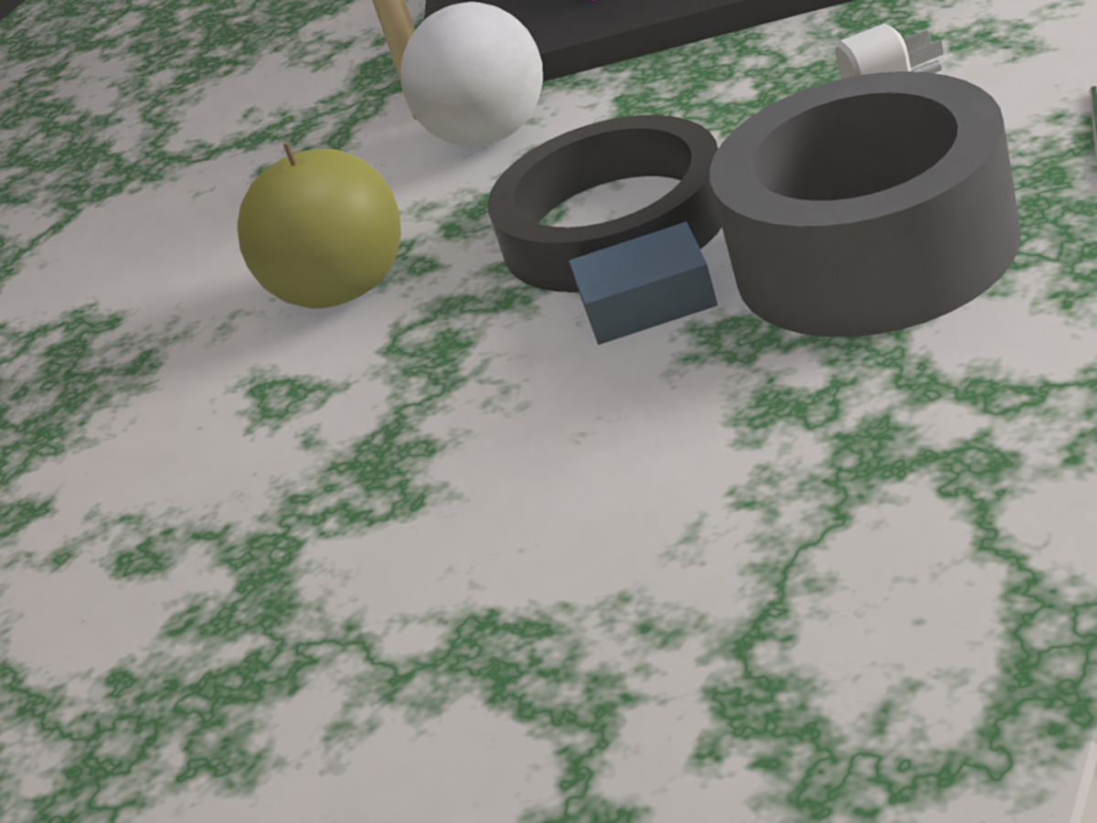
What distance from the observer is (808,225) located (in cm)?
67.2

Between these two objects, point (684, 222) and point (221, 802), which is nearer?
point (221, 802)

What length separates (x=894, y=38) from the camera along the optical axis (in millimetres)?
791

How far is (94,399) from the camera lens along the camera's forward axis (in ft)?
2.651

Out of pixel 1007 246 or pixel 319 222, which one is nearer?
pixel 1007 246

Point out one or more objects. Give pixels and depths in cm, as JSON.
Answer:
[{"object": "ball", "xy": [471, 74], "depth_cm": 85.3}]

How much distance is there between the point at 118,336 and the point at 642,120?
24.8cm

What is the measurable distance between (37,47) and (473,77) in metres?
0.426

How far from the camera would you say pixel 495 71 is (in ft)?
2.805

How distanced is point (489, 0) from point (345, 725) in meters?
0.505

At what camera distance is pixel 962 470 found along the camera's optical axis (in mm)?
619

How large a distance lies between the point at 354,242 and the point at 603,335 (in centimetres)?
11.6

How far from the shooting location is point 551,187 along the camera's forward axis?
827 mm

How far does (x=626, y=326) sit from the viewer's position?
0.734m

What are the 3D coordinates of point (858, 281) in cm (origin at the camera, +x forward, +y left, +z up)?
(67.9, -11.0, 4.6)

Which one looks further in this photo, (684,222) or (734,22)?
(734,22)

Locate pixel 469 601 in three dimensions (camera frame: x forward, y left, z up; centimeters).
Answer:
(63.4, 2.6, -6.3)

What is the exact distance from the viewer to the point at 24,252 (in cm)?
94.1
